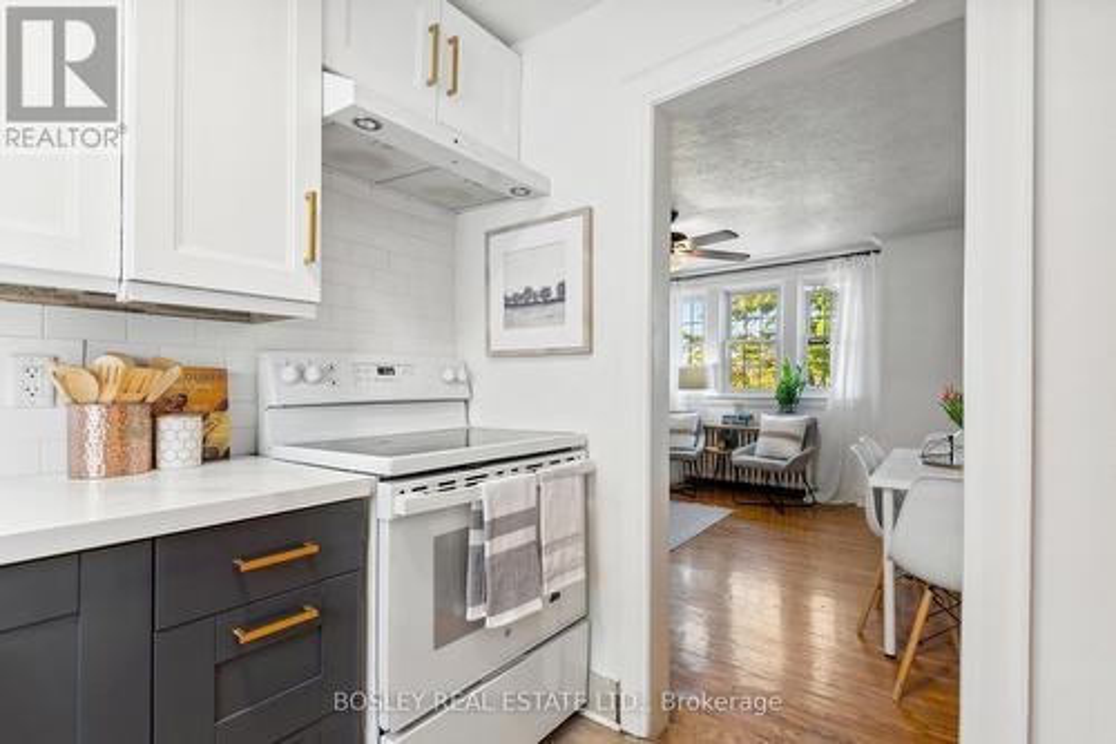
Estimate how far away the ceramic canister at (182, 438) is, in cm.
137.2
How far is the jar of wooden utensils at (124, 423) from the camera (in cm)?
125.4
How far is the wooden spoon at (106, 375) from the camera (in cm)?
126.7
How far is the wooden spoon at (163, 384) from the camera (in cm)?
134.7
